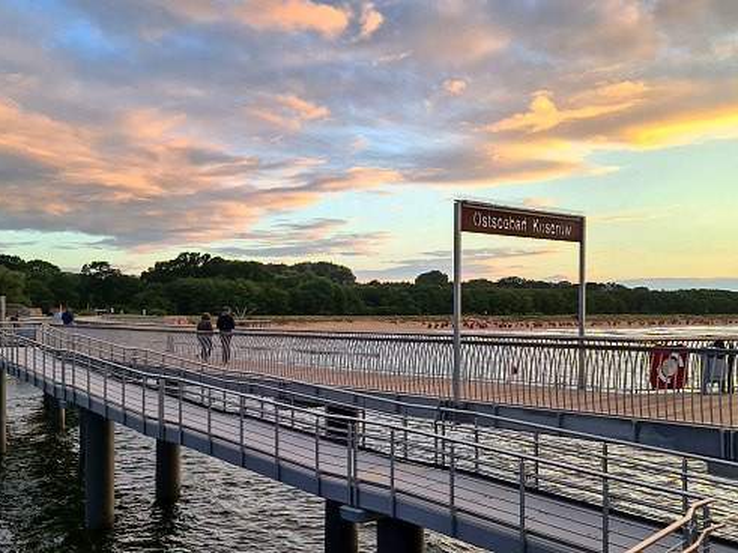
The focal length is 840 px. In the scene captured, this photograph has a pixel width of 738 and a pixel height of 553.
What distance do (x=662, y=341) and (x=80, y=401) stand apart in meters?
12.7

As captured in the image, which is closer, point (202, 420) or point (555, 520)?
point (555, 520)

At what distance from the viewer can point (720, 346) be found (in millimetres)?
15668

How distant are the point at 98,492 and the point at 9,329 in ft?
48.7

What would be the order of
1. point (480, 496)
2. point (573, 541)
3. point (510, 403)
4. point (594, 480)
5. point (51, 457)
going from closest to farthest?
point (573, 541), point (480, 496), point (510, 403), point (594, 480), point (51, 457)

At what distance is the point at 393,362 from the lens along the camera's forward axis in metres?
19.8

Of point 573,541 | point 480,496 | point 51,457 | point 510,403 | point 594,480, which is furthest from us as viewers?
point 51,457

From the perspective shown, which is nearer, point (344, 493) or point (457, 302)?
point (344, 493)

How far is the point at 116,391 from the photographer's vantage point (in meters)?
20.3

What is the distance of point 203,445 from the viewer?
1441 centimetres

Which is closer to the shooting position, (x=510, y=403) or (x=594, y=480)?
(x=510, y=403)

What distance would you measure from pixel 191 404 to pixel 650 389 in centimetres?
1013

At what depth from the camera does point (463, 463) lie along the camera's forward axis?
53.9 ft

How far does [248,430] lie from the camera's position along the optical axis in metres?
15.3

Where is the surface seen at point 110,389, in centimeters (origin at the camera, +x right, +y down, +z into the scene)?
(-632, 277, 2029)

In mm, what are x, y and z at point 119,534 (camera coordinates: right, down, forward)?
(-5507, 5690, 18340)

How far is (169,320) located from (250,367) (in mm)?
40911

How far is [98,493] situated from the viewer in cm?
1870

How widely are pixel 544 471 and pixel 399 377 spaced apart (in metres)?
4.28

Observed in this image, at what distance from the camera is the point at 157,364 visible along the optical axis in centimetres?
2456

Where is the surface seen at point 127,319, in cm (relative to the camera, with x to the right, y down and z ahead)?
(-1541, 273, 5292)

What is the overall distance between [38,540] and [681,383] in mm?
13607

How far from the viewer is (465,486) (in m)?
11.6
